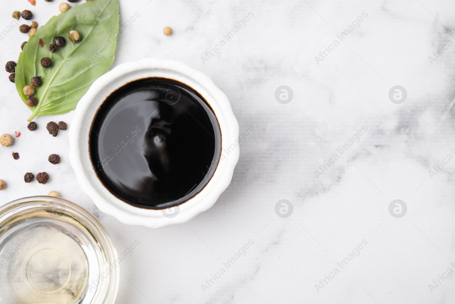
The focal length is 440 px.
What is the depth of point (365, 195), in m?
0.259
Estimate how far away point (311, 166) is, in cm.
25.7
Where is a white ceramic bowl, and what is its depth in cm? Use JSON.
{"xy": [91, 111], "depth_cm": 22.1}
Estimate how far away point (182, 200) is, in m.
0.227
